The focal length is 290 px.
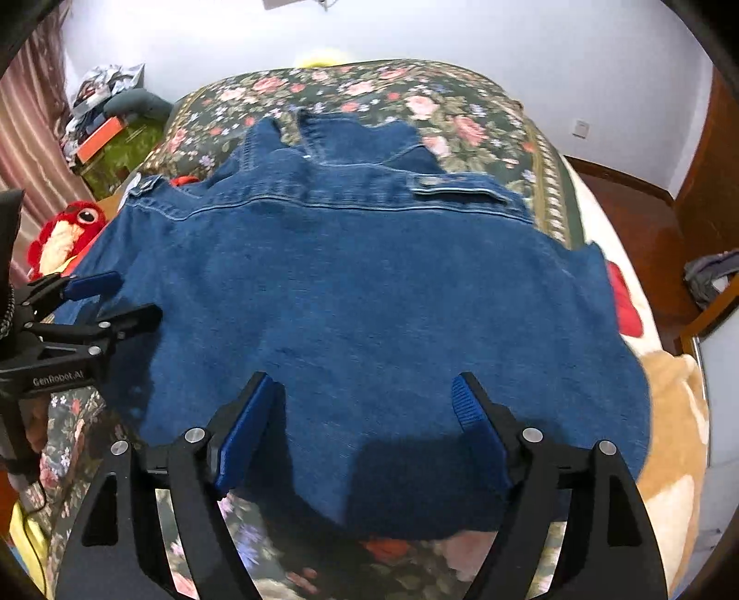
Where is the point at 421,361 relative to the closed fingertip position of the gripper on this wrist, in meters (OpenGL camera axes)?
(0.027, 0.011, 0.001)

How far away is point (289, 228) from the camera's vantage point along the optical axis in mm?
166

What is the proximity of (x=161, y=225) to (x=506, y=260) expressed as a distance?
10.63 inches

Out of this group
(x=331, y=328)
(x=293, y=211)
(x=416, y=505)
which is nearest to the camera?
(x=416, y=505)

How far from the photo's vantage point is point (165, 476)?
0.183ft

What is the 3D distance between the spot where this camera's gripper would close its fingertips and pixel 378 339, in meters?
0.022

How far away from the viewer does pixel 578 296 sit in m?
0.132

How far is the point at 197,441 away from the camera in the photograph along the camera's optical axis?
6.7 cm

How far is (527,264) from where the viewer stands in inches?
5.88

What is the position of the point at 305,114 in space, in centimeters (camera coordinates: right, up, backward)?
(-5.1, 17.4, -21.4)

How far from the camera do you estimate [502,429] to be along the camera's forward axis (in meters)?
0.073

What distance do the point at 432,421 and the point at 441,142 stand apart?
313mm

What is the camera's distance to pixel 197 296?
0.153 metres

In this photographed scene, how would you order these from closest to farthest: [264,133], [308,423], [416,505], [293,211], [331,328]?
[416,505], [308,423], [331,328], [293,211], [264,133]

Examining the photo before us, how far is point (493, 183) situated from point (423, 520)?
21.4 cm

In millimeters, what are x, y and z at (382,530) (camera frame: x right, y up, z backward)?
(9, -96, -93)

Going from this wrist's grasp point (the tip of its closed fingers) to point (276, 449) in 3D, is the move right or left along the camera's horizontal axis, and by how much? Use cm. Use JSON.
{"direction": "left", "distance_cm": 3.9}

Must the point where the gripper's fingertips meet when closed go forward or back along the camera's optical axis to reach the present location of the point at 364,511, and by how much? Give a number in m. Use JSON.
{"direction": "back", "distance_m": 0.033}

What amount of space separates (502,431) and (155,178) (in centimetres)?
34.7

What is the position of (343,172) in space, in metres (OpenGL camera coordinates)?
(-0.013, 0.095, -0.188)

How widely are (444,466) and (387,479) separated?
24 mm

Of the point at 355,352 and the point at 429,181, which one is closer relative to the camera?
the point at 355,352

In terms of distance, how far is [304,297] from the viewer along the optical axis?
148 mm

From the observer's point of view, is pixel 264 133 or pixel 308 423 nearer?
pixel 308 423

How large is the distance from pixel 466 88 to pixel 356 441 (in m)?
0.499

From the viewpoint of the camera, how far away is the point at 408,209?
0.171m
